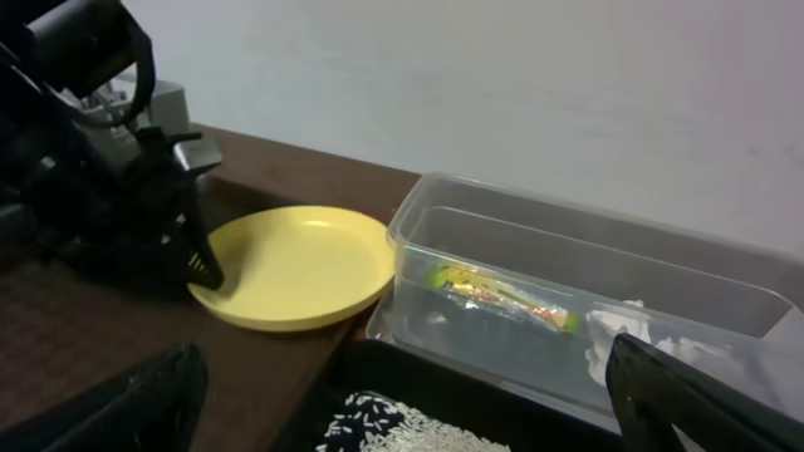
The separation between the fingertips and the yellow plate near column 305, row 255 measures 0.322 m.
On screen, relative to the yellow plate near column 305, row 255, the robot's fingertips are lower.
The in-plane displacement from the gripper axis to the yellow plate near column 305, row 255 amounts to 0.093 m left and 0.124 m down.
